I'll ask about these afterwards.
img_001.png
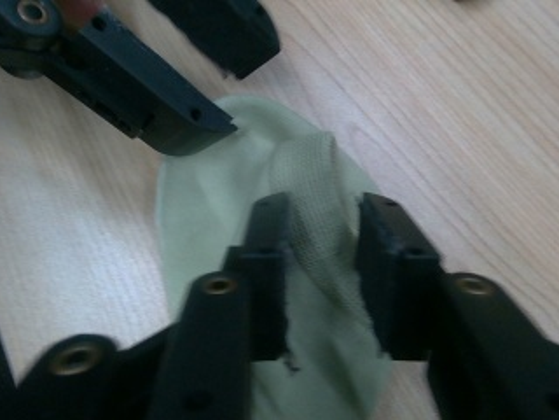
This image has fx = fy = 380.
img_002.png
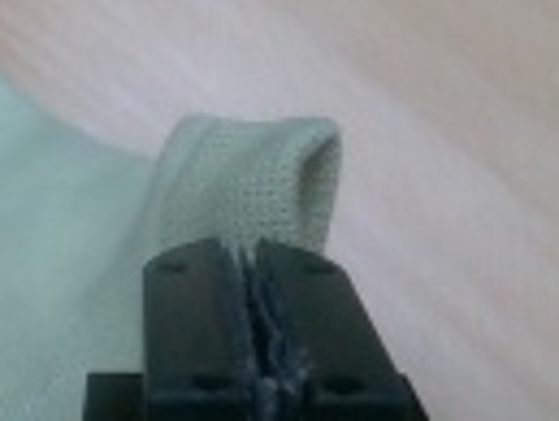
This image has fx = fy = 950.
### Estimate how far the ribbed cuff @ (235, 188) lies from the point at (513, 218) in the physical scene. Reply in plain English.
The 3D distance between the point at (513, 218) and the ribbed cuff @ (235, 188) comes to 75mm.

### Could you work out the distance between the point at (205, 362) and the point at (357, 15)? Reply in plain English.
The point at (205, 362) and the point at (357, 15) are 148mm apart.

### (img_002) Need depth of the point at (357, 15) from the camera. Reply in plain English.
The camera depth at the point at (357, 15) is 218mm.

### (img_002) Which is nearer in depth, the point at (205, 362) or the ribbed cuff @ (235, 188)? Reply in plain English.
Out of the point at (205, 362) and the ribbed cuff @ (235, 188), closest to the camera is the point at (205, 362).

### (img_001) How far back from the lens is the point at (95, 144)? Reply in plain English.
Relative to the camera, the point at (95, 144) sits at a depth of 130mm.

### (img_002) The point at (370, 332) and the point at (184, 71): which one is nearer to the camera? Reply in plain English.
Out of the point at (370, 332) and the point at (184, 71), closest to the camera is the point at (370, 332).

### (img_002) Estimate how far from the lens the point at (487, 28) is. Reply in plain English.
The point at (487, 28) is at a depth of 220mm.

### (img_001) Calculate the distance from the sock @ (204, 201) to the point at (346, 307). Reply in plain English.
The sock @ (204, 201) and the point at (346, 307) are 47mm apart.

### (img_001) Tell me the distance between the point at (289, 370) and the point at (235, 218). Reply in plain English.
The direct distance between the point at (289, 370) and the point at (235, 218) works out to 40mm.

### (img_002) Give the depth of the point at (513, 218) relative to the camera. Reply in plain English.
From where the picture was taken, the point at (513, 218) is about 195mm away.

